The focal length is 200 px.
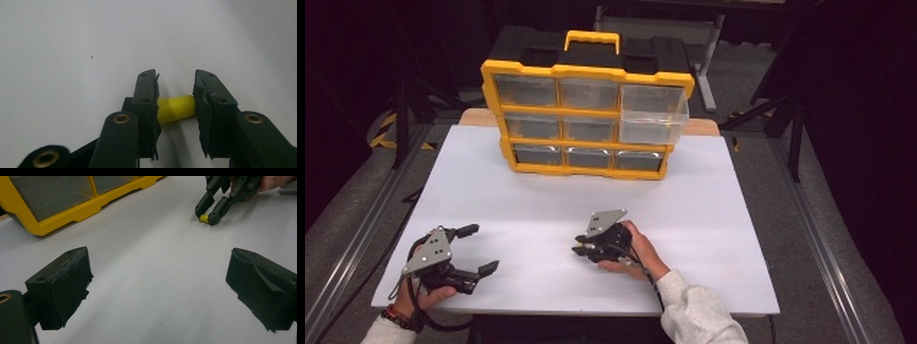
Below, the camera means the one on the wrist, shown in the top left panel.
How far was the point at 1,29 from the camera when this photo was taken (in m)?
0.14

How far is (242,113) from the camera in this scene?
6.8 cm

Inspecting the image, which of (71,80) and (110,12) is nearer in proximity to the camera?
(71,80)

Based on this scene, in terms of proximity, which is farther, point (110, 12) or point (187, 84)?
point (110, 12)

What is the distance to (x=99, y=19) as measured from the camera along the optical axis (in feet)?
0.47

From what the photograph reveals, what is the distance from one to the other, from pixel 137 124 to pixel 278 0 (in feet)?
0.53

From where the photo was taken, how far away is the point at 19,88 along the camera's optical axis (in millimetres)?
119

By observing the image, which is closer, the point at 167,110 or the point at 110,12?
the point at 167,110

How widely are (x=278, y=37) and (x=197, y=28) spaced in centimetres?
5.7

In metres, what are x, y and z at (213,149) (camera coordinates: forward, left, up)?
(0.074, -0.024, -0.024)

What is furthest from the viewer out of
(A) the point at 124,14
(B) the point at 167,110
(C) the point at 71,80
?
(A) the point at 124,14

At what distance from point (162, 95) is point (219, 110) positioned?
0.05 metres

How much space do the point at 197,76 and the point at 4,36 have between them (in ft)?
0.43

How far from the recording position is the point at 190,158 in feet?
0.33

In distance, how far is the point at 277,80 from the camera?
119mm

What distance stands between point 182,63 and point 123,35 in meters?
0.04

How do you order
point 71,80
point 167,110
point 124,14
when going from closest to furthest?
point 167,110 < point 71,80 < point 124,14

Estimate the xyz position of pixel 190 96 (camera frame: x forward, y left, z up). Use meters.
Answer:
(0.092, -0.019, -0.006)

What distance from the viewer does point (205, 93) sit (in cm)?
7.9

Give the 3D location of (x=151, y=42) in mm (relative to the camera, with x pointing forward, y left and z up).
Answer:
(134, -2, 28)

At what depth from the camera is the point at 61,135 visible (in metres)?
0.11

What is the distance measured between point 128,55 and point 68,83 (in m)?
0.04

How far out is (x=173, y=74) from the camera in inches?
4.81
